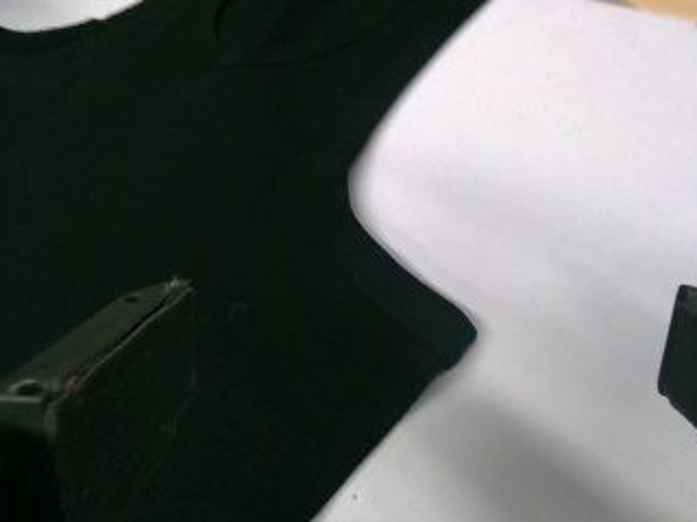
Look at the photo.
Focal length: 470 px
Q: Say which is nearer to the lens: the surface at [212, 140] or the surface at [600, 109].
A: The surface at [600, 109]
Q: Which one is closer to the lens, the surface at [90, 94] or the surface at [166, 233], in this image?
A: The surface at [166, 233]
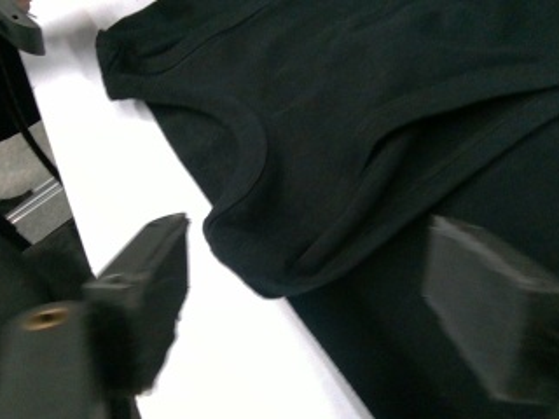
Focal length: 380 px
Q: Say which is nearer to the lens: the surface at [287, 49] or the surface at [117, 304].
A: The surface at [117, 304]
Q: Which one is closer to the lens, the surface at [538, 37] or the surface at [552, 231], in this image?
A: The surface at [552, 231]
